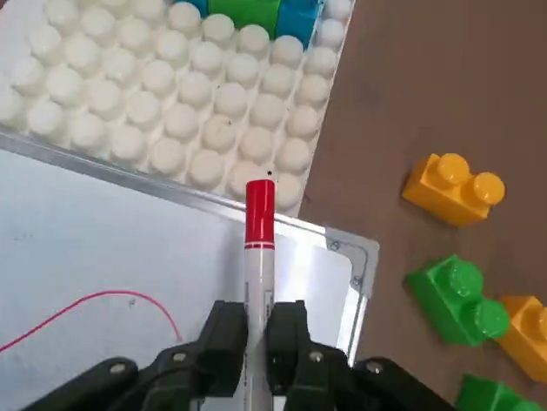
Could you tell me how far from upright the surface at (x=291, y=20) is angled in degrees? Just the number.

6

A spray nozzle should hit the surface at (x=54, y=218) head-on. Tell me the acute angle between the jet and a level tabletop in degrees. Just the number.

88

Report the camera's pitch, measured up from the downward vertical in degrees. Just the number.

17

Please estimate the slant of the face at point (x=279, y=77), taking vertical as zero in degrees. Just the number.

87

